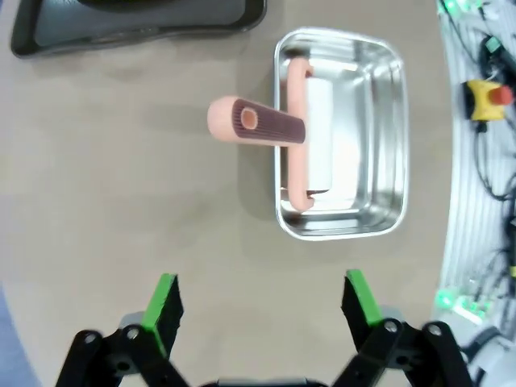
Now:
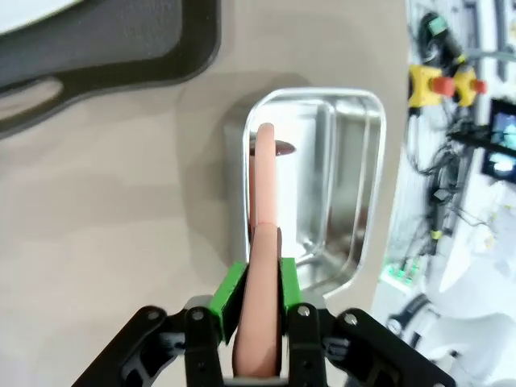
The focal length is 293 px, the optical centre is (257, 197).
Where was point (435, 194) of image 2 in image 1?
[512, 222]
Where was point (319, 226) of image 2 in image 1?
[365, 187]
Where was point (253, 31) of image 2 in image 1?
[297, 13]
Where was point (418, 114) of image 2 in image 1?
[484, 131]
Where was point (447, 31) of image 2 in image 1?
[501, 47]
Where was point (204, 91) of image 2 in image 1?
[260, 49]
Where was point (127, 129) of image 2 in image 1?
[202, 68]
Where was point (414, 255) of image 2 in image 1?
[489, 288]
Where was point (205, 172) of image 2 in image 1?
hidden
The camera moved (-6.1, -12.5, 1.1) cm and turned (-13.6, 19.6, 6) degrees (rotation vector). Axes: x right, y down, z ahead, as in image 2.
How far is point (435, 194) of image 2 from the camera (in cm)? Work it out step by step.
Same point in image 1: (512, 222)
Lens distortion: too large to triangulate
Estimated depth: about 65.4 cm
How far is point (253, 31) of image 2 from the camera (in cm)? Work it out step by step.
Same point in image 1: (297, 13)
Lens distortion: too large to triangulate
Estimated depth: about 19.9 cm
